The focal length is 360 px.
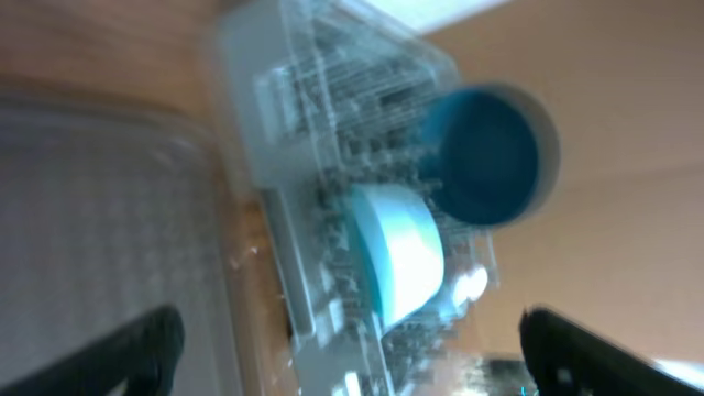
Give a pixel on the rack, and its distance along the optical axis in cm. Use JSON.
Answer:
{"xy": [329, 220], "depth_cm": 32.4}

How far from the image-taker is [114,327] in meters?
0.230

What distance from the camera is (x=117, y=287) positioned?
0.234 metres

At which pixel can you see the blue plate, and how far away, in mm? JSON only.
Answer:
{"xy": [491, 154], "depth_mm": 517}

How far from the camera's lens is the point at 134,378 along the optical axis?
7.8cm

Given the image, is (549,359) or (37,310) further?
(37,310)

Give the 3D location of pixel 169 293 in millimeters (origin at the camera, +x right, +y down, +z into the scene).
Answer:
(-137, 70, 262)

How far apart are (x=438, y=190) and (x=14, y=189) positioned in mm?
475

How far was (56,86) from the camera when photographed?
8.72 inches

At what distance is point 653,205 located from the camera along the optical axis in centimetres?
68.8

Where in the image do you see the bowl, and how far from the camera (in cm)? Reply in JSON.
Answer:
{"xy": [402, 253], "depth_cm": 30.5}

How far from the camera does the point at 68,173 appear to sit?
0.221 meters

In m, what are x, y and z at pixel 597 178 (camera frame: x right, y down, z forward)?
(0.501, -0.040, 0.730)

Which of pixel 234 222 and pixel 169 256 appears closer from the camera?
pixel 169 256

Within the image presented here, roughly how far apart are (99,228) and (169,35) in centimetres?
17.0

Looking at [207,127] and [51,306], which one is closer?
[51,306]

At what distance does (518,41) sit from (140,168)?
0.774 m

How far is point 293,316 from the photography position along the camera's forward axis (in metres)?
0.361

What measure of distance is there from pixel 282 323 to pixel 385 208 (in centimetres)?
15.7

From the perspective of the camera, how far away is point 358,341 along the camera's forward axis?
329 millimetres
